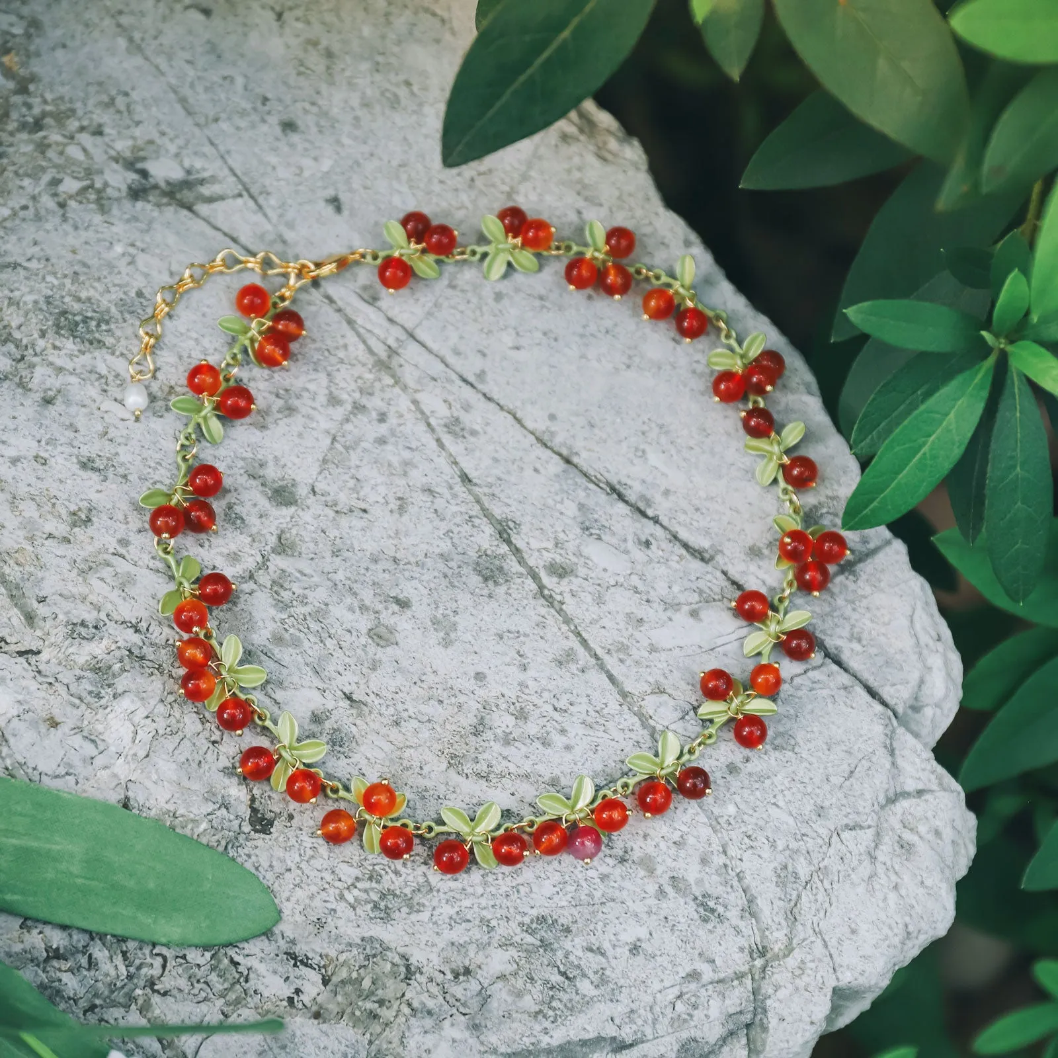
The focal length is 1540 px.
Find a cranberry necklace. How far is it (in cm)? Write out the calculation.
Position in the image: (209, 592)
Edge pixels: (135, 354), (770, 709)
Size in pixels = sqrt((770 - 135)^2 + (709 - 354)^2) = 727 px
Actual size ≈ 14.2 cm
Depth = focal length * actual size / size in pixels = 1540 * 14.2 / 727 = 30.1 cm
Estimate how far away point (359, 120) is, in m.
0.326
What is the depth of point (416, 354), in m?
0.317
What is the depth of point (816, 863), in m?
0.291
